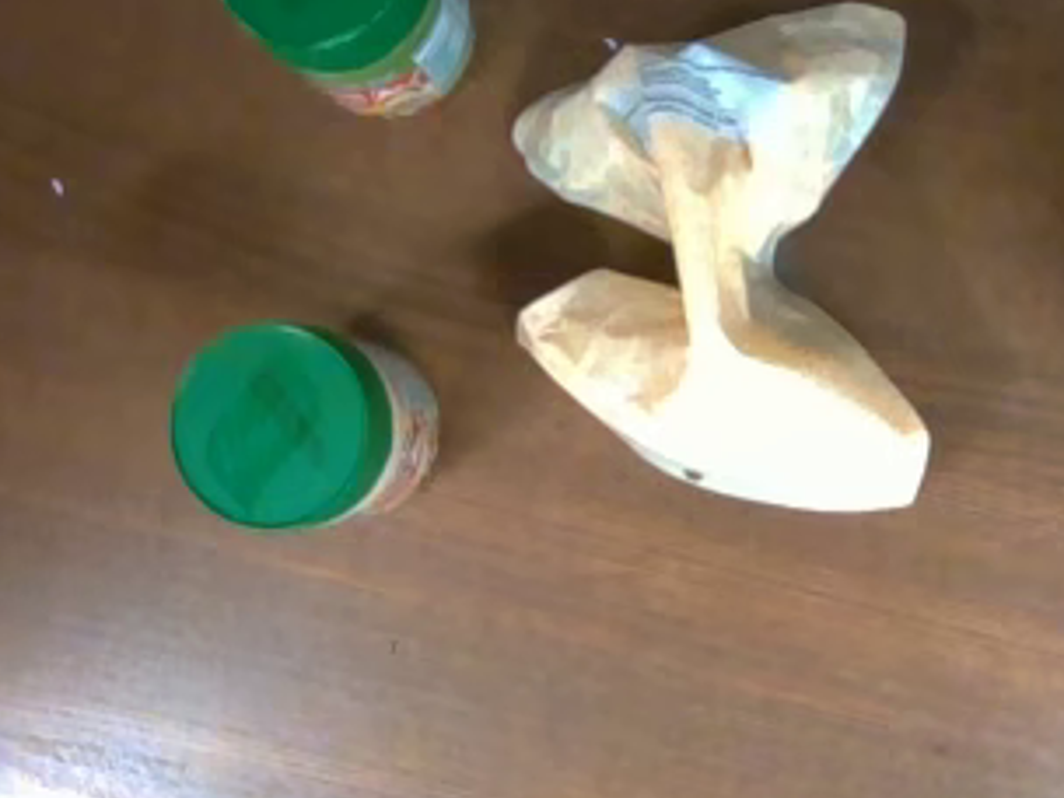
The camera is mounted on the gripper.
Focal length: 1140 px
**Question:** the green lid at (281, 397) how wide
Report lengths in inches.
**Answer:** 2.7

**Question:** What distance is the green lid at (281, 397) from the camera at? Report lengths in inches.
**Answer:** 14.0

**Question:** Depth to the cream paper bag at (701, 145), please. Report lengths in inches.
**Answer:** 14.3

